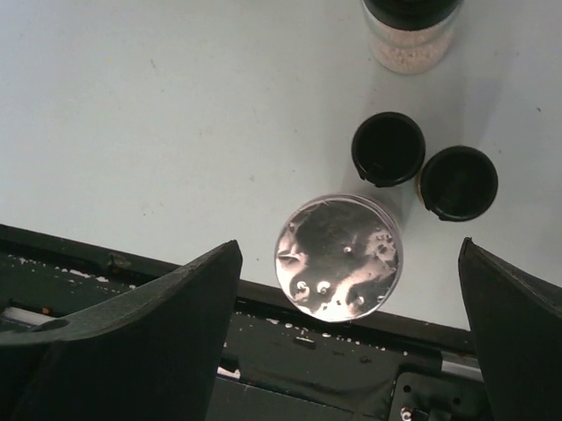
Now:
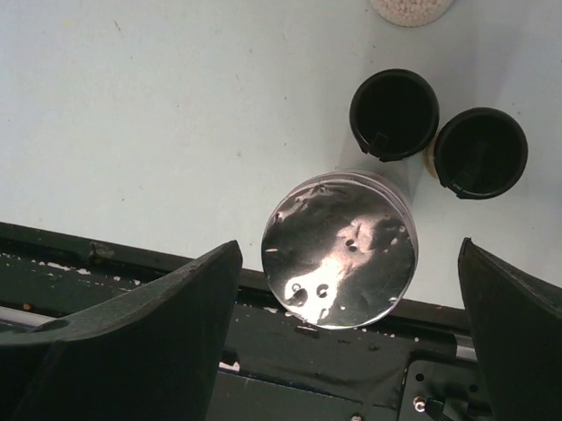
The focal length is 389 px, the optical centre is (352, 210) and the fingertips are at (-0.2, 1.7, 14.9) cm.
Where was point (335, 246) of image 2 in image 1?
[335, 252]
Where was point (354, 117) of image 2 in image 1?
[355, 149]
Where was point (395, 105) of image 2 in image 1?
[389, 141]
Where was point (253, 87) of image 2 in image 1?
[268, 120]
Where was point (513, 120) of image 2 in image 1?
[486, 157]
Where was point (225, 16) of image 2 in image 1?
[247, 59]
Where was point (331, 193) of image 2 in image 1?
[334, 209]
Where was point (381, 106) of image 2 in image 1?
[378, 141]
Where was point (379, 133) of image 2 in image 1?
[375, 163]
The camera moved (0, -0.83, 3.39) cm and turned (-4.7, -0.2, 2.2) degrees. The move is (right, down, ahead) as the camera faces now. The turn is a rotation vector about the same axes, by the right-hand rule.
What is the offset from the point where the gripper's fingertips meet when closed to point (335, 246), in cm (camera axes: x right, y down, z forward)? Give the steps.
Same point in image 1: (335, 252)
Lens distortion: small
Without the rotation = (335, 252) rotated by (4.7, 0.2, -2.2) degrees = (337, 221)
Shift in y = 221 - 246 = -25 px
Pixels from centre = 221 - 210 = 11 px
Depth = (focal length × move down - pixels from centre × move ahead) / shift = (389 × (-0.83) - 11 × 3.39) / (-25) = (-322.87 - 37.29) / (-25) = -360.16 / (-25) = 14.4 cm
Right of the camera = (x - centre x) × depth / focal length = (335 - 352) × 14.4 / 389 = -0.6 cm
Down from the camera = (y - centre y) × depth / focal length = (246 - 210) × 14.4 / 389 = 1.3 cm
Offset = (right, down, depth) - fingertips = (-0.6, 1.3, 14.4) - (-0.2, 1.7, 14.9) = (-0.4, -0.4, -0.5) cm
Between the fingers? yes
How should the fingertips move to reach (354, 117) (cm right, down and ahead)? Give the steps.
Same point in image 1: (355, 149)
Lens distortion: small
Without the rotation = (355, 149) rotated by (4.7, 0.2, -2.2) degrees = (353, 116)
Shift in x = 353 - 354 = -1 px, too small to triangulate
Estimated depth ≈ 17.8 cm
Right of the camera = (x - centre x) × depth / focal length = (354 - 352) × 17.8 / 389 = 0.1 cm
Down from the camera = (y - centre y) × depth / focal length = (117 - 210) × 17.8 / 389 = -4.3 cm
Offset = (right, down, depth) - fingertips = (0.1, -4.3, 17.8) - (-0.2, 1.7, 14.9) = (0.3, -6.0, 2.9) cm
Between the fingers? no
